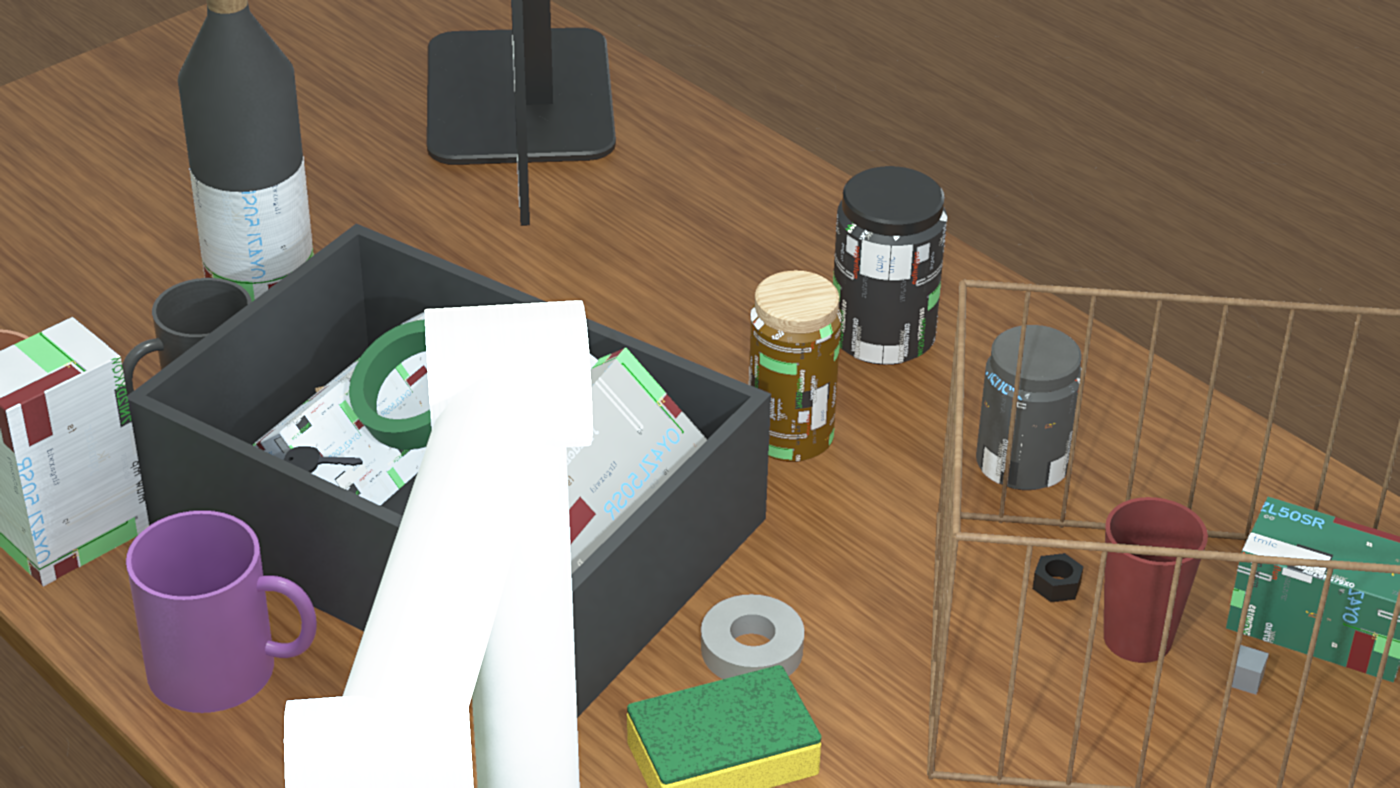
the monitor at pixel 487,95 camera depth = 7.5 ft
3D dist the surface at 415,276 to the bottle at pixel 244,151 = 0.5 ft
the surface at 415,276 distance from viewpoint = 6.3 ft
sensor-to-bottle at pixel 244,151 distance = 6.2 ft
